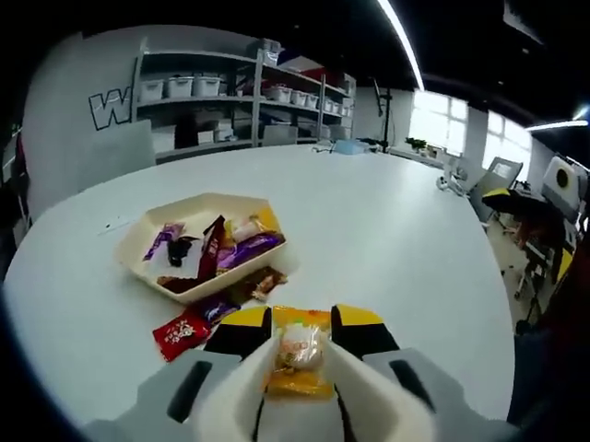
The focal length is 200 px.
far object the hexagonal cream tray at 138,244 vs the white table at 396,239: the white table
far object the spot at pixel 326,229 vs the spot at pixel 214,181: the spot at pixel 214,181
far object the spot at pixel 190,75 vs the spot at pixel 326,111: the spot at pixel 326,111
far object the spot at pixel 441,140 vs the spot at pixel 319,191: the spot at pixel 441,140
